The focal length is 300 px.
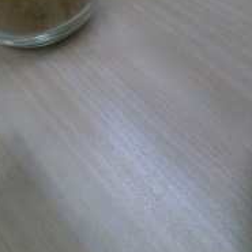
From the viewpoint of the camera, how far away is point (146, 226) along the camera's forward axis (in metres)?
0.128

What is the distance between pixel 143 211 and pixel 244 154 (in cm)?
5.6

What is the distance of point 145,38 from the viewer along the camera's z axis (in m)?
0.177

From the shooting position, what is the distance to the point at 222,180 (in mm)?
139

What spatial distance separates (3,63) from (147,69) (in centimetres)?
8.3

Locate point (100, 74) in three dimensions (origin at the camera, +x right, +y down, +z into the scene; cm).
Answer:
(-1.5, -2.9, 16.4)

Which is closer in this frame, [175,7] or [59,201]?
[59,201]

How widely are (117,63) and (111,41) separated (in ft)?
0.055

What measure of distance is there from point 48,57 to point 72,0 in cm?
3.5

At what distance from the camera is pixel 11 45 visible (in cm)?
16.2

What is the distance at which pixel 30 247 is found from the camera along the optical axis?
12.1 centimetres

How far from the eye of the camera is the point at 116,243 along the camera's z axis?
0.407 ft

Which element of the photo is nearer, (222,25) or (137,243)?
(137,243)

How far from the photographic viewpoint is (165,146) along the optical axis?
145mm

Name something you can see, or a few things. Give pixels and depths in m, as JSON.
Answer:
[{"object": "tabletop", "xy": [172, 137], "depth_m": 0.148}, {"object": "jar", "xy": [22, 0], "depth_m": 0.141}]

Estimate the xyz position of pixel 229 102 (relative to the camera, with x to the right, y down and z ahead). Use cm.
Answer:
(5.4, -1.2, 15.8)

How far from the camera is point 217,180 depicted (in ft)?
0.454
